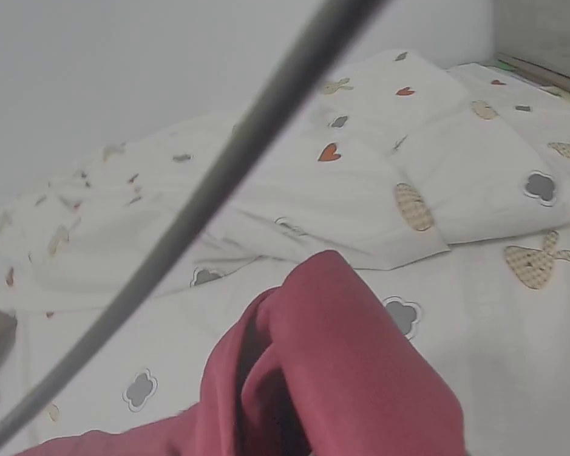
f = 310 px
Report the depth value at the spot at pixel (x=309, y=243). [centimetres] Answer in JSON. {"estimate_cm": 34.0}
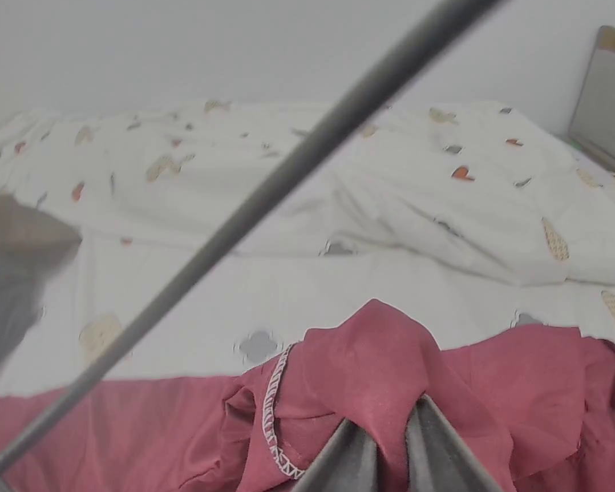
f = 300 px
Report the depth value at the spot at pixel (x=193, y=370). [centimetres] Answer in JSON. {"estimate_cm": 27.5}
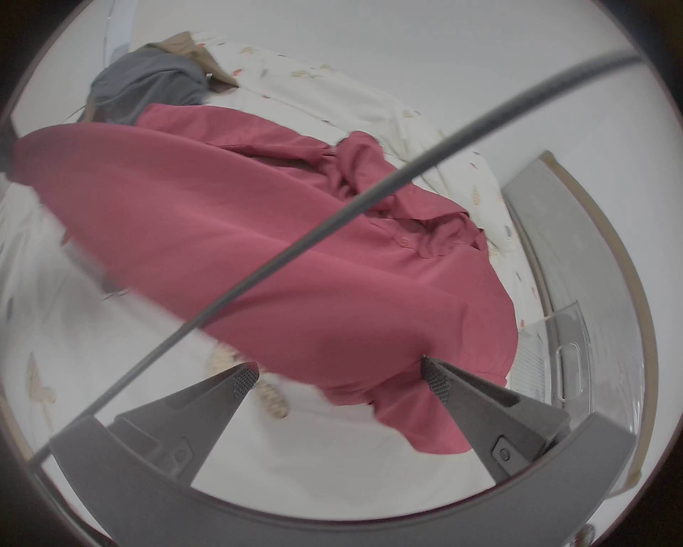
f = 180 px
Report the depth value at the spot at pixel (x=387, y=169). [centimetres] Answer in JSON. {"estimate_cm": 22.2}
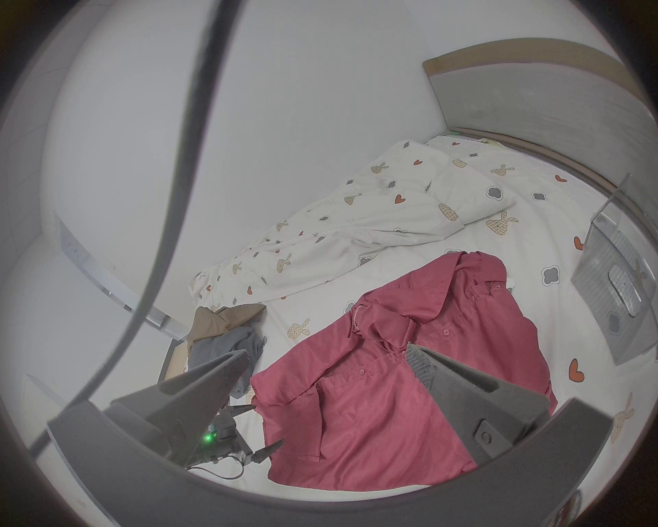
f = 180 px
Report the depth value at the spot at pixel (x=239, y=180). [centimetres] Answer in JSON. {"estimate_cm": 85.1}
